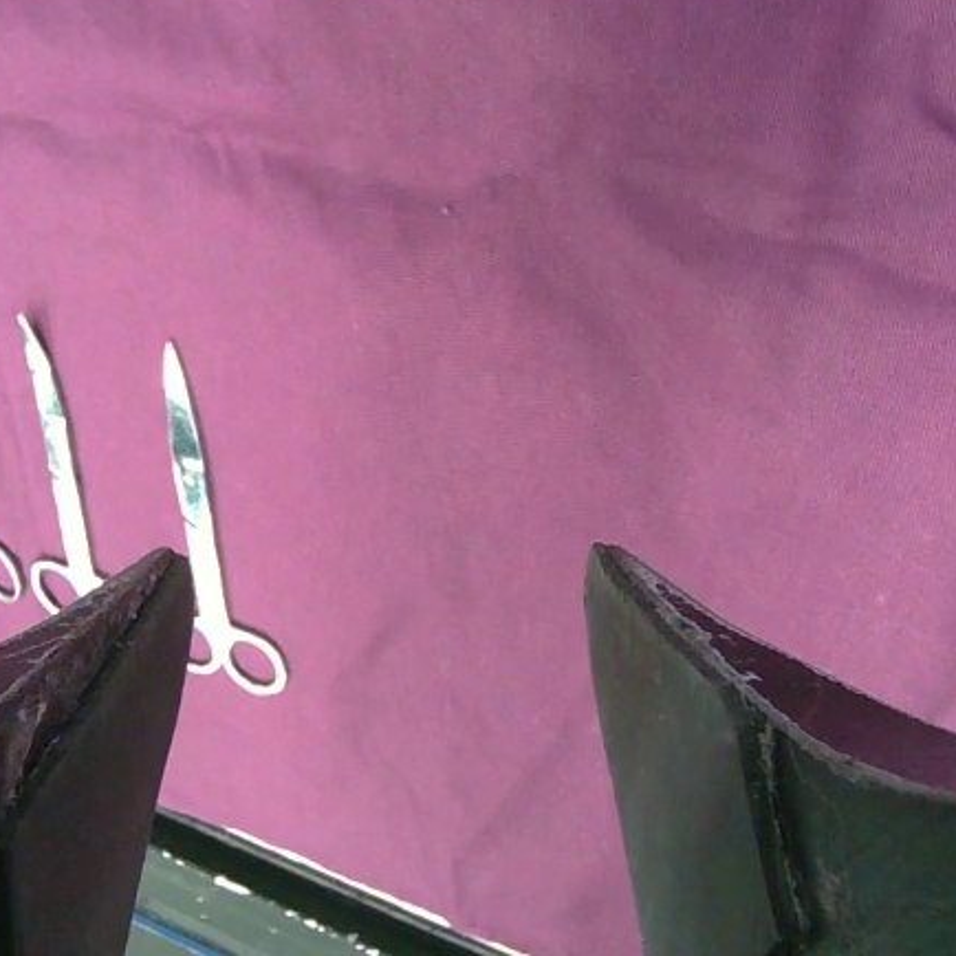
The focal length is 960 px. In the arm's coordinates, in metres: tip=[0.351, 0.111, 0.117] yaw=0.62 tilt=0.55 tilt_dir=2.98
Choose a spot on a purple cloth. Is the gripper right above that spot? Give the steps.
Purple cloth: at (739, 234)
Going straight down, the gripper lands at: (554, 343)
Offset right in the image ~ 0.038 m
Offset up in the image ~ 0.032 m
Image right, in the arm's axes = (cos(yaw), sin(yaw)) = (cos(0.62), sin(0.62)) = (0.814, 0.581)
Image up, in the arm's axes = (-sin(yaw), cos(yaw)) = (-0.581, 0.814)
Move = offset right * image right + offset up * image up = 0.038 * (0.814, 0.581) + 0.032 * (-0.581, 0.814) = (0.012, 0.048) m
New position = tip + move = (0.351, 0.111) + (0.012, 0.048) = (0.363, 0.159) m
Distance to move = sqrt(0.012**2 + 0.048**2) = 0.049 m
Lined up (within 0.02 m)? 0.049 >= 0.02, so no
